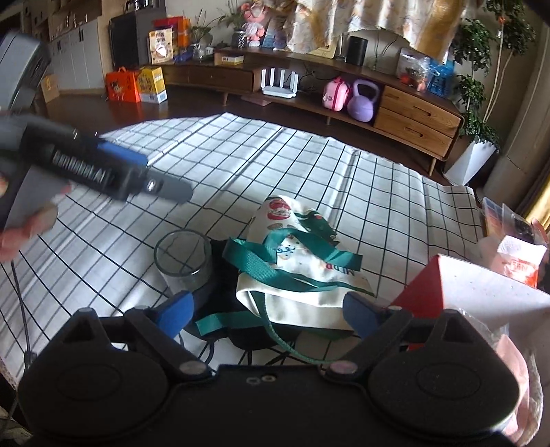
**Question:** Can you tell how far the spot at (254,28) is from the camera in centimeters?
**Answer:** Along the camera's viewing axis, the spot at (254,28) is 137 centimetres out.

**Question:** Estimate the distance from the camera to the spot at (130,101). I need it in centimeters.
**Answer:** The estimated depth of the spot at (130,101) from the camera is 183 centimetres.

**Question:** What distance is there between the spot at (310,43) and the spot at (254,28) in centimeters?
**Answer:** A straight line from the spot at (310,43) to the spot at (254,28) would be 44 centimetres long.

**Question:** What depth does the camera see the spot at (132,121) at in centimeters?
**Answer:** From where the picture was taken, the spot at (132,121) is about 157 centimetres away.

